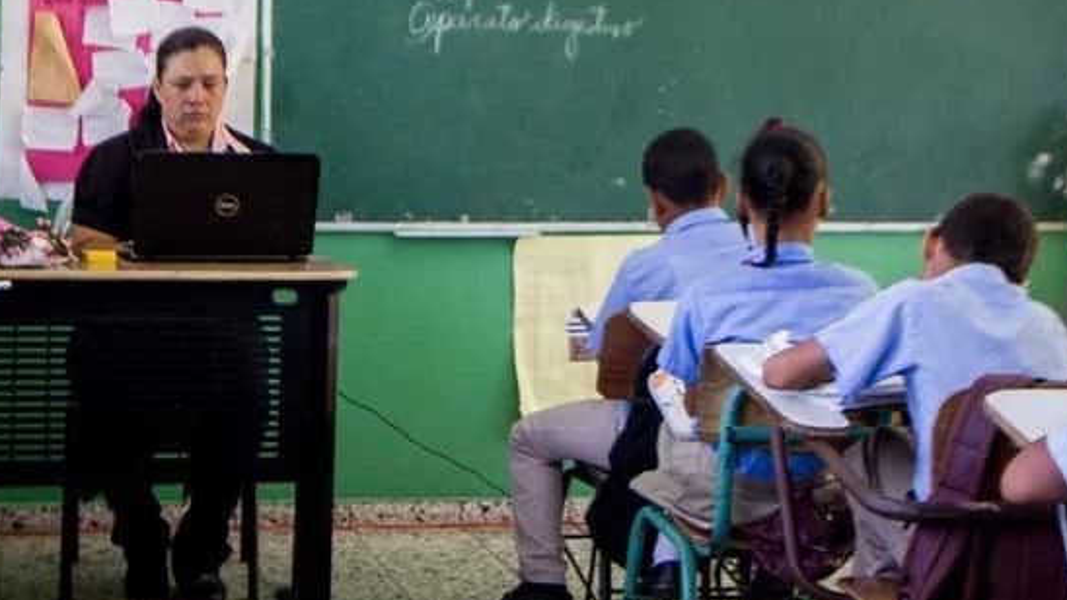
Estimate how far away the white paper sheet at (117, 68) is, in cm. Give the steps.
Edges: (91, 65), (153, 71)
True size ≈ 16.8 cm
Apparent size = sqrt((153 - 91)^2 + (71 - 65)^2) = 62 px
Focal length ≈ 1640 px
Depth = focal length * true size / apparent size = 1640 * 16.8 / 62 = 444.4 cm
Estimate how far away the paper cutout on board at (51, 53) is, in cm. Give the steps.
Edges: (56, 14), (54, 107)
True size ≈ 24.7 cm
Apparent size = sqrt((56 - 54)^2 + (107 - 14)^2) = 93 px
Depth = focal length * true size / apparent size = 1640 * 24.7 / 93 = 435.6 cm
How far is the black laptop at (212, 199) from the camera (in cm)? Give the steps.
Edges: (130, 206), (318, 206)
True size ≈ 38.2 cm
Apparent size = 318 - 130 = 188 px
Depth = focal length * true size / apparent size = 1640 * 38.2 / 188 = 333.2 cm
